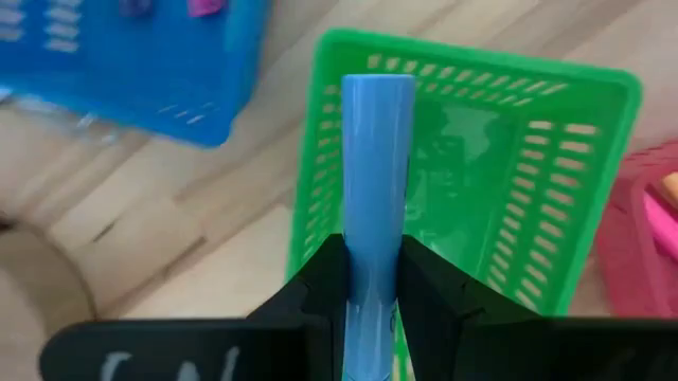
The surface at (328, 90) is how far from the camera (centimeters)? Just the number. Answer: 13.0
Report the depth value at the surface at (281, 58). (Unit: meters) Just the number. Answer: 0.174
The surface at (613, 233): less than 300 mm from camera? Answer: yes
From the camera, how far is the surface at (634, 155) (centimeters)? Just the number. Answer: 16.7
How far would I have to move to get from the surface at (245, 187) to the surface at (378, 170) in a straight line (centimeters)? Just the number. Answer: 12.4
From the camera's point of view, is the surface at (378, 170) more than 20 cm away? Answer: no
